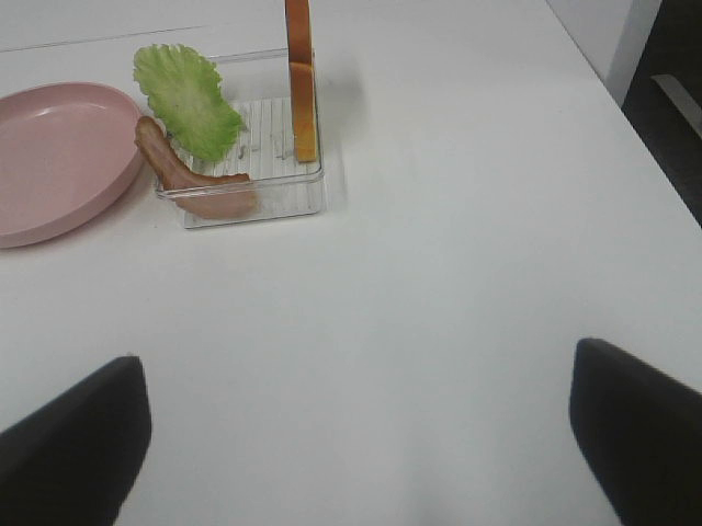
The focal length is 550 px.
| the surface at <215, 393> to the surface at <498, 279> straight line (millimeters) | 218 |
| the surface at <476, 456> camera depth (millimeters) | 332 |
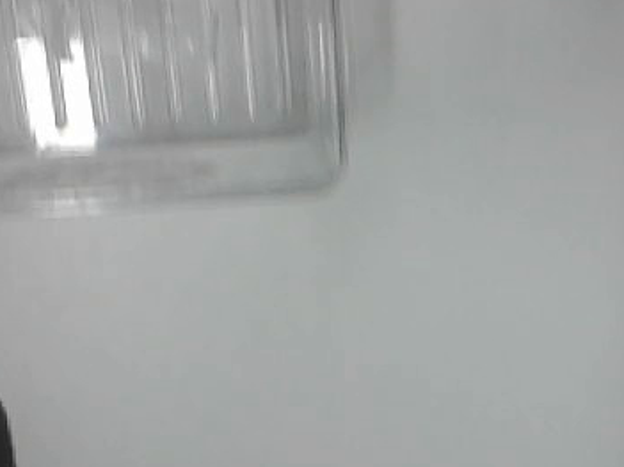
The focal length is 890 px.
| the surface at <472, 276> to the surface at <128, 391> straight line (millimeters) | 118 |
| the surface at <328, 247> camera depth (millimeters) | 282 |
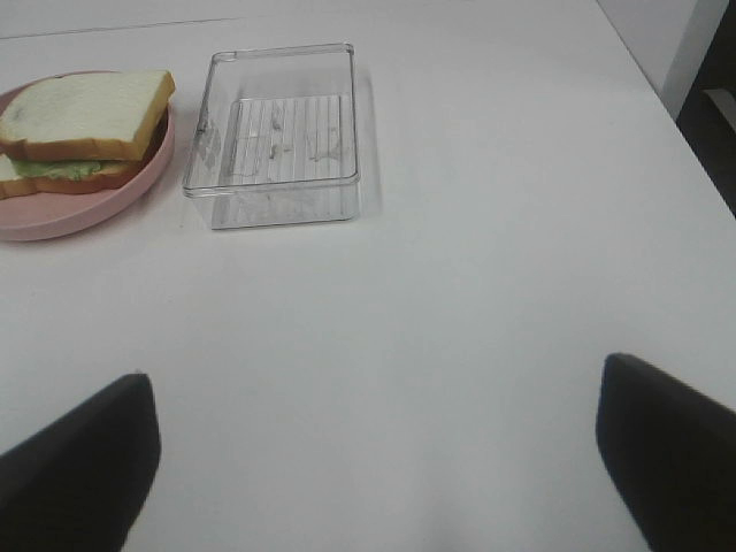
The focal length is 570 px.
| the surface at <728, 357> to the surface at <536, 418> straight line (millimeters) | 133 |
| the surface at <728, 357> camera depth (millimeters) | 372 |
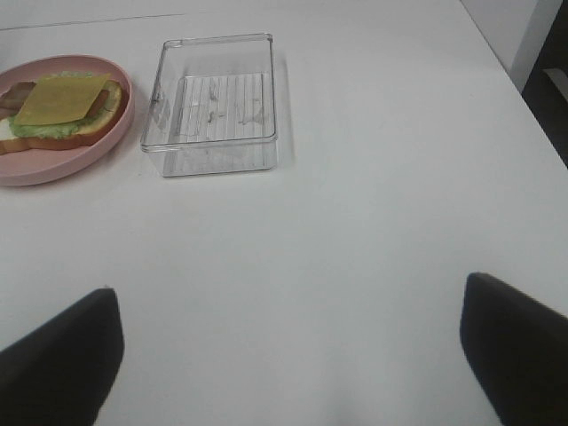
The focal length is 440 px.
| the surface at <102, 17> to the surface at <153, 238> straight line (millimeters) | 444 |
| the surface at <92, 185> camera depth (millimeters) | 466 |
